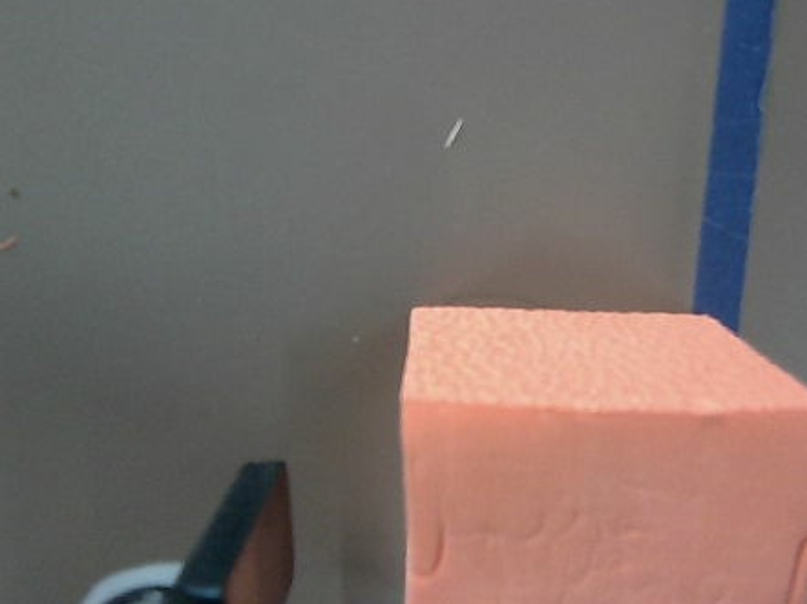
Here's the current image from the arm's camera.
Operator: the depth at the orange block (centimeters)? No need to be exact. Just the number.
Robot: 11
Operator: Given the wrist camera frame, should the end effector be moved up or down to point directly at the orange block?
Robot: up
